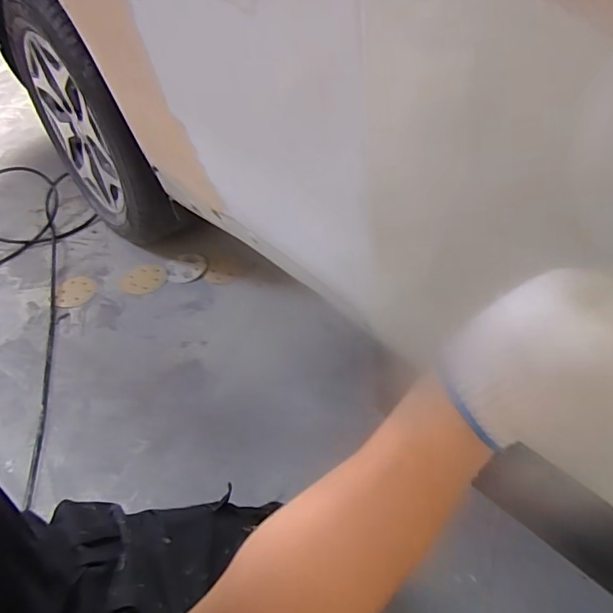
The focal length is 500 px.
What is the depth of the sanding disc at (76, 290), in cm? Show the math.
Endpoints: (56, 291), (96, 291)
Actual size ≈ 11.2 cm
Apparent size = 96 − 56 = 40 px
Depth = focal length × actual size ÷ apparent size = 500 × 11.2 ÷ 40 = 140.0 cm
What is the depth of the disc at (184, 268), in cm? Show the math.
Endpoints: (166, 268), (207, 268)
Actual size ≈ 12.0 cm
Apparent size = 207 − 166 = 41 px
Depth = focal length × actual size ÷ apparent size = 500 × 12.0 ÷ 41 = 146.3 cm
